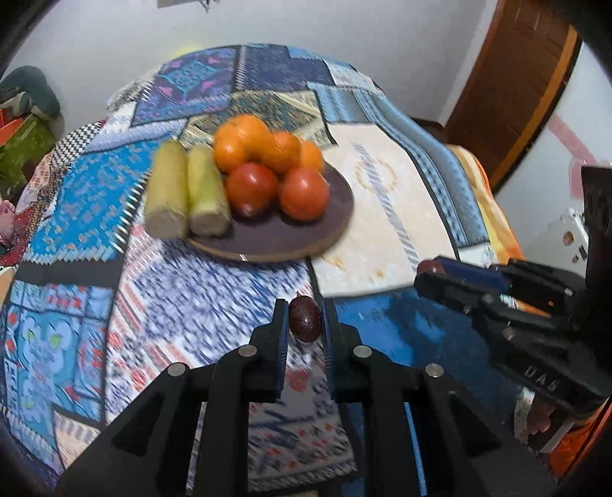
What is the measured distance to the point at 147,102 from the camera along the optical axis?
1.051 feet

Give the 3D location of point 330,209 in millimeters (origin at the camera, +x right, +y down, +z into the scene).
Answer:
(24, -38, 233)

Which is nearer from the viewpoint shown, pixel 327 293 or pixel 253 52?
pixel 327 293

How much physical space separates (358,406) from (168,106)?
526mm

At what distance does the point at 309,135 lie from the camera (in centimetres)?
33.6

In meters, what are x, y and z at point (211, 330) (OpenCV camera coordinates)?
(-0.064, 0.057, 0.142)

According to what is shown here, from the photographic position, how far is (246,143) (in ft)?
0.734

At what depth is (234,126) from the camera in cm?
22.2

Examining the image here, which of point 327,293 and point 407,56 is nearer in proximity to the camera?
point 327,293

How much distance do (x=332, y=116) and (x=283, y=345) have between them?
393 millimetres

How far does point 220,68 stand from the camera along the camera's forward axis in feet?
1.224

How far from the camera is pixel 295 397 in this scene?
12.7 centimetres

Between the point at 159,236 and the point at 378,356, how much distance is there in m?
0.155

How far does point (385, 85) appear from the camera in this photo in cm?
137.7

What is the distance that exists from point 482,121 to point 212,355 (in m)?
2.214

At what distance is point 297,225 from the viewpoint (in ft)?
0.706
